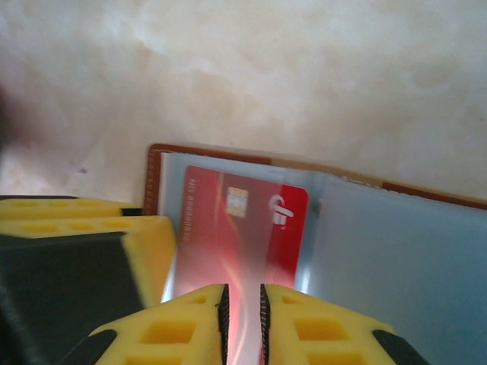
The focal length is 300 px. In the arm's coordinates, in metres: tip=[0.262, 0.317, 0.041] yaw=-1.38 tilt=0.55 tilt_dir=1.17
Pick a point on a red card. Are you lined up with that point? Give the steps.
Red card: at (242, 224)
Where the gripper would land: (273, 269)
Offset right in the image: about -0.013 m
Offset up in the image: about 0.016 m
Image right, in the arm's axes = (cos(yaw), sin(yaw)) = (cos(-1.38), sin(-1.38)) = (0.190, -0.982)
Image up, in the arm's axes = (-sin(yaw), cos(yaw)) = (0.982, 0.190)
Move = offset right * image right + offset up * image up = -0.013 * (0.190, -0.982) + 0.016 * (0.982, 0.190) = (0.013, 0.016) m
New position = tip + move = (0.262, 0.317) + (0.013, 0.016) = (0.275, 0.333) m
Length of the move = sqrt(0.013^2 + 0.016^2) = 0.021 m
Lined up (within 0.02 m)? 0.021 >= 0.02, so no
